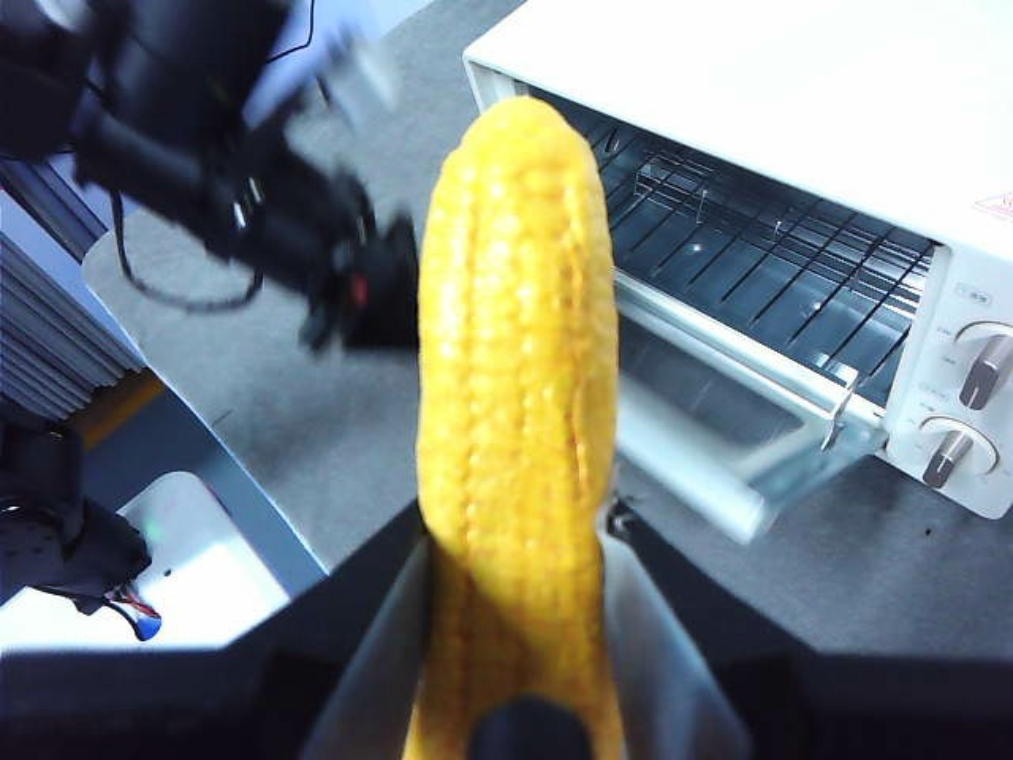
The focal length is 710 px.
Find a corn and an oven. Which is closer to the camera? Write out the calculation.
Corn: at (515, 293), depth ≈ 10.9 cm
Oven: at (803, 157), depth ≈ 31.0 cm
Comparison: 10.9 < 31.0
Answer: corn
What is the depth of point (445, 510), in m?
0.113
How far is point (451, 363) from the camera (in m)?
0.111
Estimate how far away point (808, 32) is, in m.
0.359
